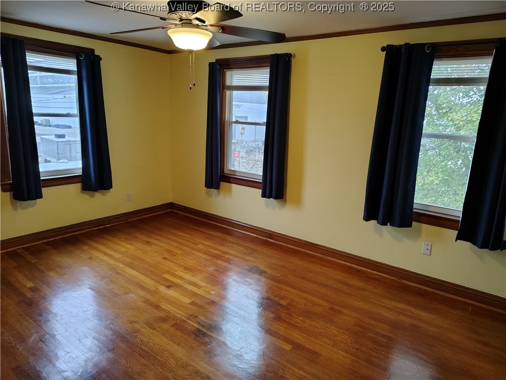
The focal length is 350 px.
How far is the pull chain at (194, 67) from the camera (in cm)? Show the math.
Edge pixels: (193, 52), (193, 86)
Physical size ≈ 23.1 cm
Apparent size = 86 - 52 = 34 px
Depth = focal length * physical size / apparent size = 350 * 23.1 / 34 = 237.8 cm
